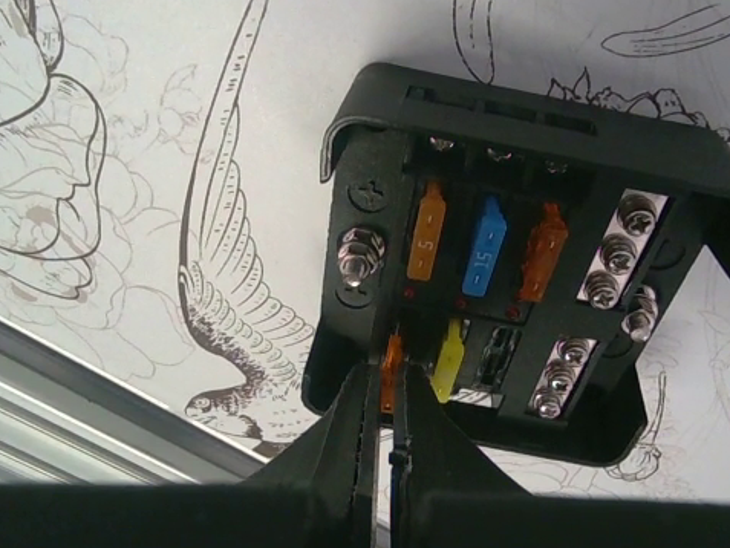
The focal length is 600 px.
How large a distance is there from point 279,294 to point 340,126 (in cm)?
8.0

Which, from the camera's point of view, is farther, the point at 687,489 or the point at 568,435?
the point at 687,489

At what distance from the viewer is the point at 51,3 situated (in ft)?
0.464

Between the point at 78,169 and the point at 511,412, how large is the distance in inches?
5.28

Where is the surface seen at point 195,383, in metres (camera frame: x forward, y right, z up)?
(0.213, -0.060, -0.039)

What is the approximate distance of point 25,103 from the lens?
15.7cm

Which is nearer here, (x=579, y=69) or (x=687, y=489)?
(x=579, y=69)

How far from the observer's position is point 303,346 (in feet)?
0.637

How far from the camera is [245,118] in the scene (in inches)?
5.92

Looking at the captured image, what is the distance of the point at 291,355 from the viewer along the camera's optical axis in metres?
0.197

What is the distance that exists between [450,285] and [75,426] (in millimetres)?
175

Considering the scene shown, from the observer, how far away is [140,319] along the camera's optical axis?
0.197 meters

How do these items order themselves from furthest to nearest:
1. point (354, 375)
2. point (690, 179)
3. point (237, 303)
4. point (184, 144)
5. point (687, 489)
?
point (687, 489) > point (237, 303) > point (184, 144) > point (354, 375) > point (690, 179)

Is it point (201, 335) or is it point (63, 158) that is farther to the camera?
point (201, 335)

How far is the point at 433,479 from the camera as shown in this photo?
3.00 inches

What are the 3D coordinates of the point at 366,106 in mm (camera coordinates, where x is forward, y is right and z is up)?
(115, 0, 31)

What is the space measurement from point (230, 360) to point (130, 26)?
0.106m

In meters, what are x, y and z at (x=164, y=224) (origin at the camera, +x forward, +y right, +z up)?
(0.173, -0.056, 0.014)

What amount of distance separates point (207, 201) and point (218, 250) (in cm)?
1.6

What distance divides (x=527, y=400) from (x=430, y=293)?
4.2 cm

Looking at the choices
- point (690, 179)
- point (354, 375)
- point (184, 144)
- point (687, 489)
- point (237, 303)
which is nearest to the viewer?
point (690, 179)

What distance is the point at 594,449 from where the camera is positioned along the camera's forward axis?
158 mm

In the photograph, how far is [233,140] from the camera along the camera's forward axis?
15.4cm
